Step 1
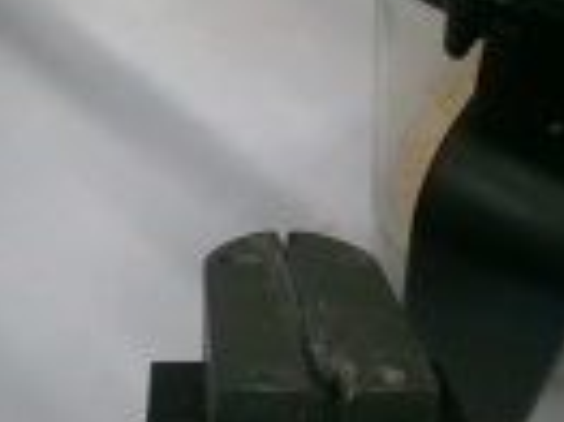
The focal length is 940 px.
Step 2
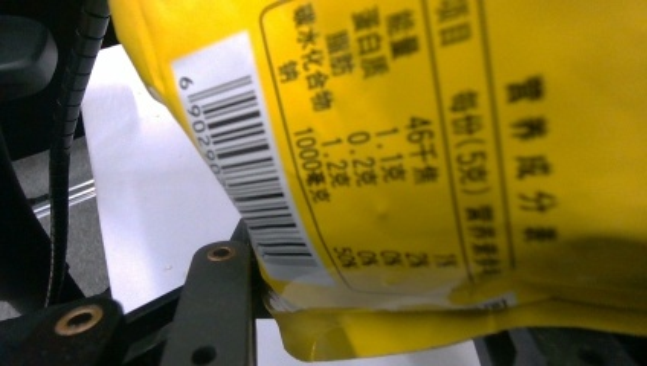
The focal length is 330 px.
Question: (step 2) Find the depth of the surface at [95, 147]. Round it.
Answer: The camera is 23 centimetres from the surface at [95, 147].

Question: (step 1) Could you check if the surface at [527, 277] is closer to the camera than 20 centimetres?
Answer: Yes

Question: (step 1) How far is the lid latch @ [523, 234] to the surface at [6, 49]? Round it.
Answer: Somewhere around 15 centimetres.

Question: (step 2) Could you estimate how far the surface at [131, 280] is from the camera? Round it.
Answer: Looks like 17 centimetres.

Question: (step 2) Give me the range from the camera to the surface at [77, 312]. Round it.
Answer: Close to 6 centimetres.

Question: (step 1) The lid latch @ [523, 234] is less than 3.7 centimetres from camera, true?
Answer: No

